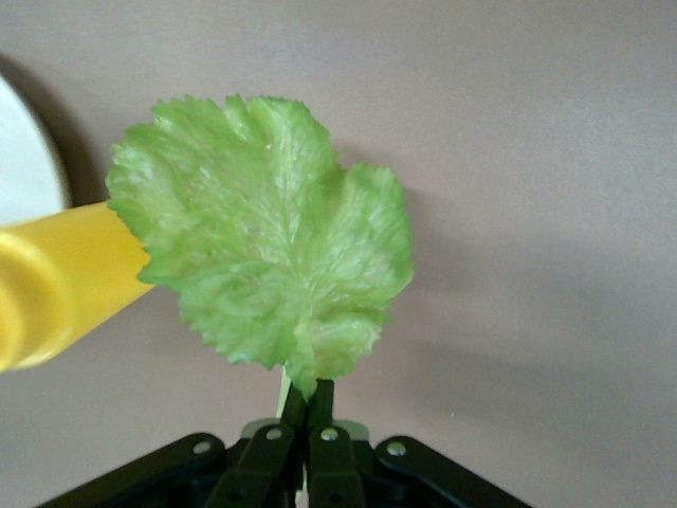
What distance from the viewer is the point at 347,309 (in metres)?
0.139

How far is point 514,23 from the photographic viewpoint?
213mm

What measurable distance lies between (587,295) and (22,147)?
1.127ft

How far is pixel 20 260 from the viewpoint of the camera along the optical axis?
12.3 cm

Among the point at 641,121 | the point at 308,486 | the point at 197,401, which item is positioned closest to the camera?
the point at 308,486

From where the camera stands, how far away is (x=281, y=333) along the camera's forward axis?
0.443 feet

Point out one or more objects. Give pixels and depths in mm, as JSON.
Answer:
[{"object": "lettuce leaf", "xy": [258, 238], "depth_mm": 131}]

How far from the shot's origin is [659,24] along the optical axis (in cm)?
20.8

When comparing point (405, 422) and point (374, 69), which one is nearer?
point (374, 69)

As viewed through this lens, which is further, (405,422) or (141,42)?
(405,422)

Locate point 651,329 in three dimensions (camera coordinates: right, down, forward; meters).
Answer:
(0.189, 0.045, 0.247)

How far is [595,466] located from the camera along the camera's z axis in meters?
0.273

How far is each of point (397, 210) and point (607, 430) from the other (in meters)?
0.240

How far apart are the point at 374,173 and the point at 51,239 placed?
0.111m

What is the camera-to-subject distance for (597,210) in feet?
0.762

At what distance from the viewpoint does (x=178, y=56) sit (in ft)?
0.757

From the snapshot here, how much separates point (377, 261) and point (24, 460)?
34.6 cm

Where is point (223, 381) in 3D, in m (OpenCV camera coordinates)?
(-0.081, 0.086, 0.280)
